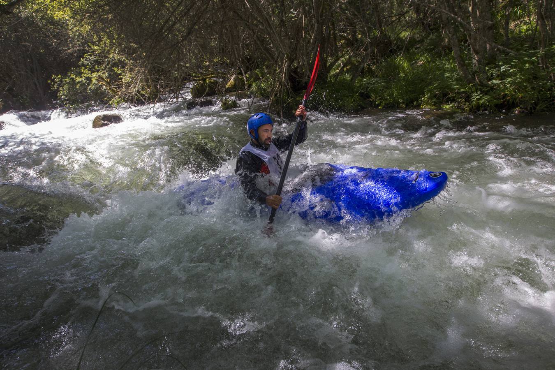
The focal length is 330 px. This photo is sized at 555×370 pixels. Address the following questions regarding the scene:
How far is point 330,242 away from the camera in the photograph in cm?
273

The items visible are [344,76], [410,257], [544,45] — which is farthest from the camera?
[344,76]

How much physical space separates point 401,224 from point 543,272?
958mm

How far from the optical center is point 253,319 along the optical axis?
6.97 ft

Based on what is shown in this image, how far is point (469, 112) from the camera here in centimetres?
587

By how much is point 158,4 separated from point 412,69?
5348 millimetres

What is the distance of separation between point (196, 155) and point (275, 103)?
108 inches

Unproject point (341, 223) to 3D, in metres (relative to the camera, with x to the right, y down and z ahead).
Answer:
(0.53, 0.32, 2.75)

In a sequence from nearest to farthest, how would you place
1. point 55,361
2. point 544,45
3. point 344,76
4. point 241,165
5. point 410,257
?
1. point 55,361
2. point 410,257
3. point 241,165
4. point 544,45
5. point 344,76

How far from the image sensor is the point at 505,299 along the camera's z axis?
6.71 feet

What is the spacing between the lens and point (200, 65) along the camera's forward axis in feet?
19.9

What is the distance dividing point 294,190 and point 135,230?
1616 mm

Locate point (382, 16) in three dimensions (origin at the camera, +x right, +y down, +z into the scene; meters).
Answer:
(2.14, -3.42, 6.68)

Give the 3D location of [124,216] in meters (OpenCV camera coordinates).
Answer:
(-1.62, 0.33, 3.48)

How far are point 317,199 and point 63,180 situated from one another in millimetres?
3844

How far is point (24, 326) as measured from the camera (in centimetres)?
217

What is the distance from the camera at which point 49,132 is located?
7539 mm

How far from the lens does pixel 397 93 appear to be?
22.5 feet

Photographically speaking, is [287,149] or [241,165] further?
[287,149]

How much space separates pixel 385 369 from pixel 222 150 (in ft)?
13.8

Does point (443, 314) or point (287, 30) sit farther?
point (287, 30)

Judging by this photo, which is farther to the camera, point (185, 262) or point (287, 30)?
point (287, 30)

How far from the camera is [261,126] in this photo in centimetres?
300
